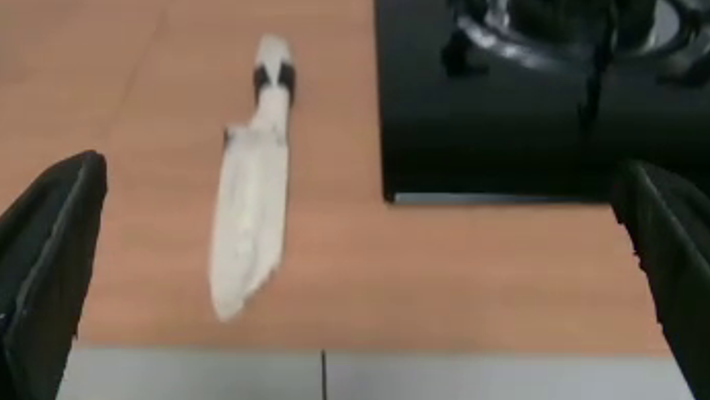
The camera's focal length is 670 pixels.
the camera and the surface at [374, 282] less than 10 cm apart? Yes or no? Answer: No
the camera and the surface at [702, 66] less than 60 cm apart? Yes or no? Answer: Yes
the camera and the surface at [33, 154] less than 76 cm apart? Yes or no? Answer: Yes
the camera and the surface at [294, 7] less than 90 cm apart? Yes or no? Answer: Yes
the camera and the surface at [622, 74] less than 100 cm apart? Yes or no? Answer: Yes
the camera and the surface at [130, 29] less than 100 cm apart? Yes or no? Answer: Yes
